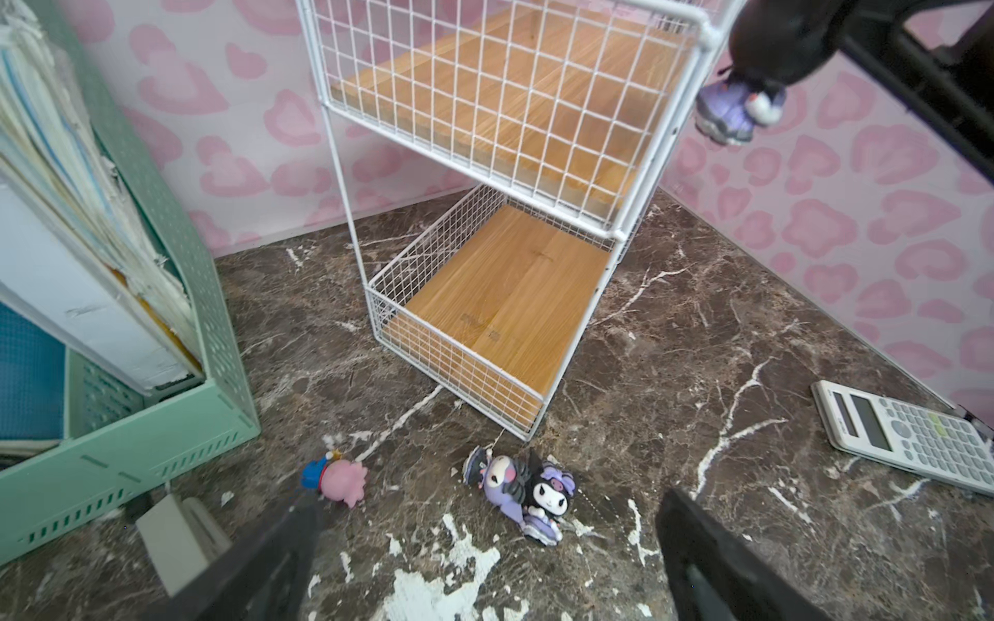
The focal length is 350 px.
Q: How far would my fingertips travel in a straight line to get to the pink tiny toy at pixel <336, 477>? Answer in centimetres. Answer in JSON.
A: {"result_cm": 24.0}
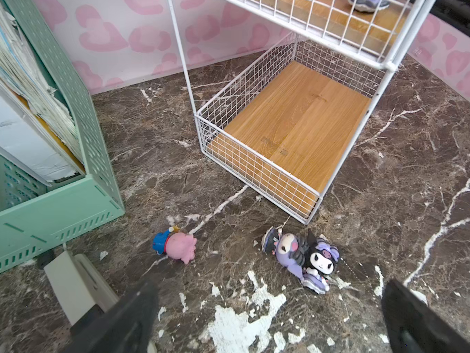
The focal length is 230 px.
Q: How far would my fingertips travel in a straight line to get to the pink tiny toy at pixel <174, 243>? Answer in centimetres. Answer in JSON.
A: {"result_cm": 22.0}
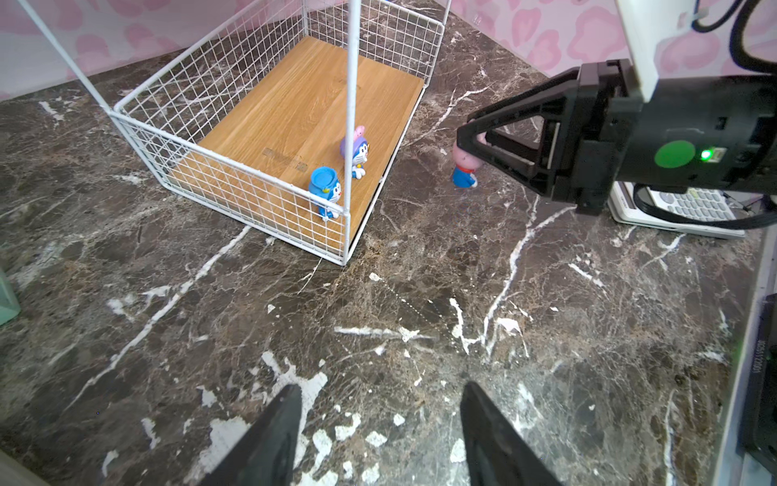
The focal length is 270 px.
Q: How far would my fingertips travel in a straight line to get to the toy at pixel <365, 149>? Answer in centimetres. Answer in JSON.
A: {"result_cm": 22.0}
